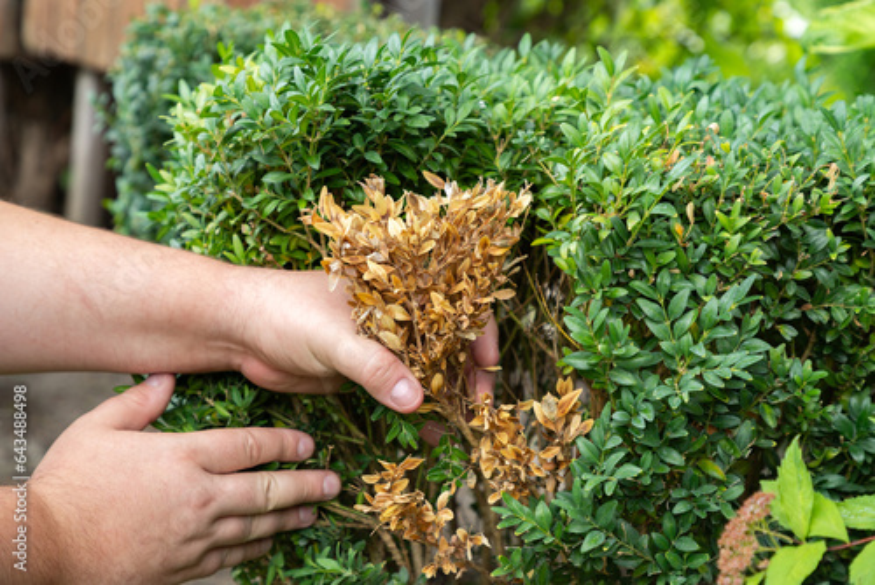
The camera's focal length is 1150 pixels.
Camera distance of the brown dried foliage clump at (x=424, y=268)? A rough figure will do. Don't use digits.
seventy-five centimetres
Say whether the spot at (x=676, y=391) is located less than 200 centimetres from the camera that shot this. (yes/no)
yes
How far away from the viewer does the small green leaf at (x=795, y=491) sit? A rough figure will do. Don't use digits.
seventy-one centimetres
